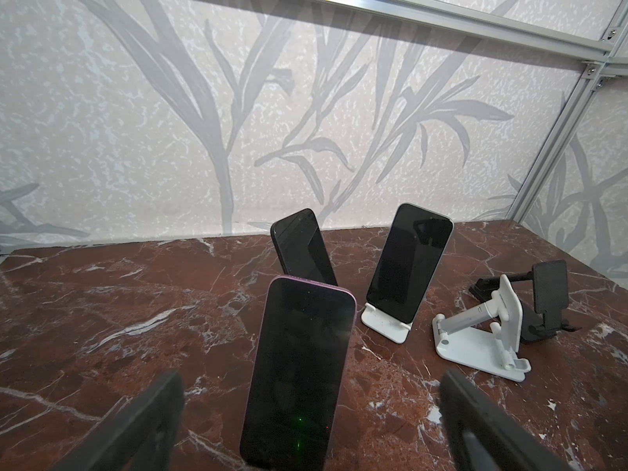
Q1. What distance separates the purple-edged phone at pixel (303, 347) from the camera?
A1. 20.7 centimeters

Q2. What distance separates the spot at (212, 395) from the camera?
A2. 28.6 centimeters

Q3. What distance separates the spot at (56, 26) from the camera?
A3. 33.9 centimeters

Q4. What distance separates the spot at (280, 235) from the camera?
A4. 28.6 centimeters

